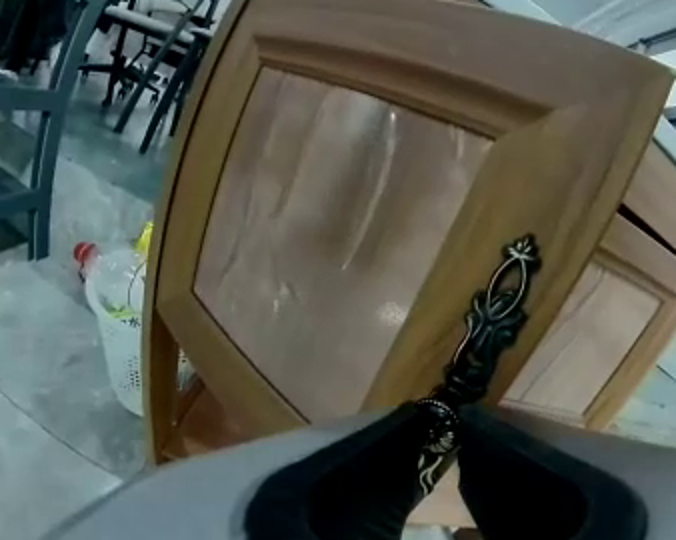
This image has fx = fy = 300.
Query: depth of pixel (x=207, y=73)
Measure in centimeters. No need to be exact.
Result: 21 centimeters
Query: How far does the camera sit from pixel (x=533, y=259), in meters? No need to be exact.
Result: 0.09 meters
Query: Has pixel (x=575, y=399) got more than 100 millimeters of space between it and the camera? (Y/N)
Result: Y
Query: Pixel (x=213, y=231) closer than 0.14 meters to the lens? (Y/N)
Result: N
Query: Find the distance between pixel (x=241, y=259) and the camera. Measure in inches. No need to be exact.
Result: 9 inches
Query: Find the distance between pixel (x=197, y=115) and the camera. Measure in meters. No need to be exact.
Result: 0.23 meters
